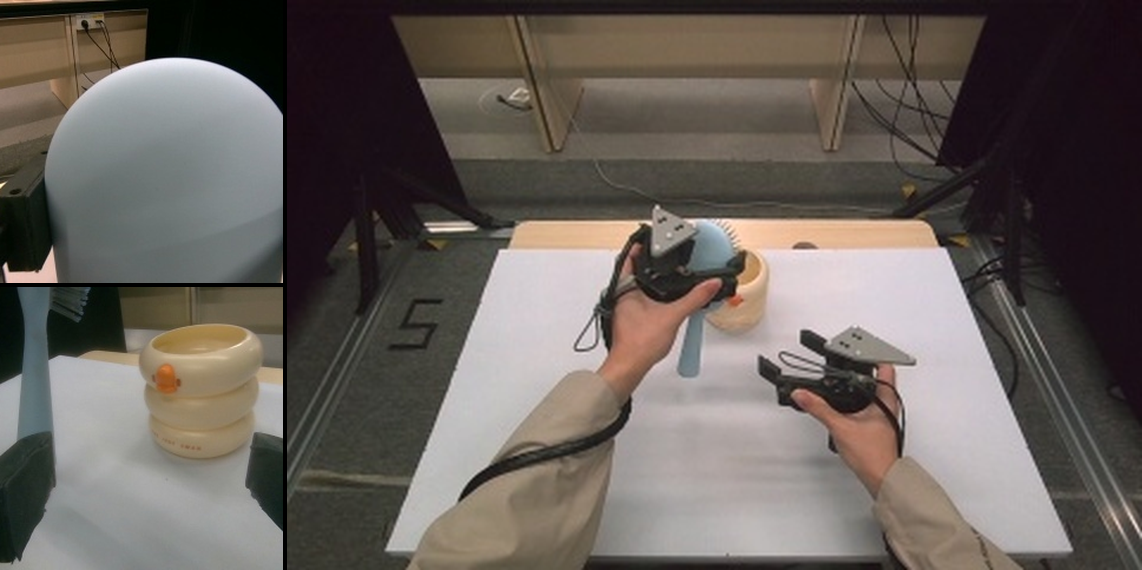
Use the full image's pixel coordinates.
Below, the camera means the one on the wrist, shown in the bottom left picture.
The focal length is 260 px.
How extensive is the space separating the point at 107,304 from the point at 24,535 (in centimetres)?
125.0

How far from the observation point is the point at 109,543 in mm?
186

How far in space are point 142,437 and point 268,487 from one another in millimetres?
198

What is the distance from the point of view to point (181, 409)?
0.212 m

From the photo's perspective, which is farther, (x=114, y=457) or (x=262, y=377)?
(x=262, y=377)

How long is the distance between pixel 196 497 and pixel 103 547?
3.22 inches

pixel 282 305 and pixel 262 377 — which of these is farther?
pixel 282 305

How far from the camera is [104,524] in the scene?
199mm

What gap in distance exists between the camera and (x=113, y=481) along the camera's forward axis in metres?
0.234

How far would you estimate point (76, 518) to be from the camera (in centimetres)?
20.7

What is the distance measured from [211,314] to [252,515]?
5.307 feet

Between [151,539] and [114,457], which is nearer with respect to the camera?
[151,539]

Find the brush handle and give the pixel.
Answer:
(34, 376)

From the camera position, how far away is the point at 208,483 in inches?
8.63

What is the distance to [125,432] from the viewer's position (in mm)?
295

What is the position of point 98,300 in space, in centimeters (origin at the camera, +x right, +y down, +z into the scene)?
(-18.7, -55.4, 109.7)

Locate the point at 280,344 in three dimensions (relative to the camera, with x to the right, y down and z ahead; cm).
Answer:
(79.0, -48.3, 150.2)

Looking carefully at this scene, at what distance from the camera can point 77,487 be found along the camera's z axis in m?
0.235

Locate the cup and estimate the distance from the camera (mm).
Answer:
[200, 393], 200 mm
